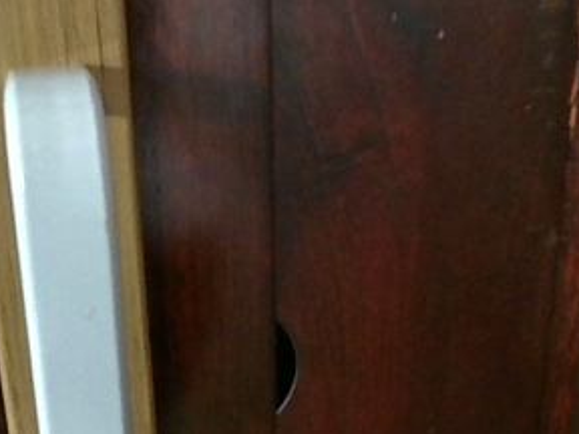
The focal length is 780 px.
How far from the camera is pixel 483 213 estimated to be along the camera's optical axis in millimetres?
230

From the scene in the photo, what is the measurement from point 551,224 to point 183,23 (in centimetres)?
12.1

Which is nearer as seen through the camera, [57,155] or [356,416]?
[57,155]

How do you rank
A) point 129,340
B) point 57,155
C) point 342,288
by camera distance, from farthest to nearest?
point 342,288, point 129,340, point 57,155

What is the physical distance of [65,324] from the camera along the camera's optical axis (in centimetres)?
12.2

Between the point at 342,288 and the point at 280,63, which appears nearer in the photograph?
the point at 280,63

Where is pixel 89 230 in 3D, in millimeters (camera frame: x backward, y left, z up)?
(-122, 32, -2)

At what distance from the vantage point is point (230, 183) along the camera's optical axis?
0.659 feet

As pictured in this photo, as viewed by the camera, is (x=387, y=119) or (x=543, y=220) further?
(x=543, y=220)

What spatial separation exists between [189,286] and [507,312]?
0.322ft

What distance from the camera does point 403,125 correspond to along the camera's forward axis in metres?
0.216

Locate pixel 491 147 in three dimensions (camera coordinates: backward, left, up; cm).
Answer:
(-22.6, -5.4, 1.8)

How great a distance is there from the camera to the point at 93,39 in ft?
0.478

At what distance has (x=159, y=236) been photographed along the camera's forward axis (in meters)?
0.196

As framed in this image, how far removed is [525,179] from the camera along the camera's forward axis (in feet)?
0.759

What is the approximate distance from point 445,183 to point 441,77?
29mm

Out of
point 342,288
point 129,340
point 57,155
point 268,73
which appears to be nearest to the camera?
point 57,155

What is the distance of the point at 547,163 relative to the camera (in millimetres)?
232

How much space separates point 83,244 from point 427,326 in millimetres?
137

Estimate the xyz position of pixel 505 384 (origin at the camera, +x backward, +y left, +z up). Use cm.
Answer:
(-24.8, -6.5, -5.2)

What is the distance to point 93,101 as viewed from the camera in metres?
0.123

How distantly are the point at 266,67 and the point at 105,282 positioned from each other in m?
0.092

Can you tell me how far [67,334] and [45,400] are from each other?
0.039ft
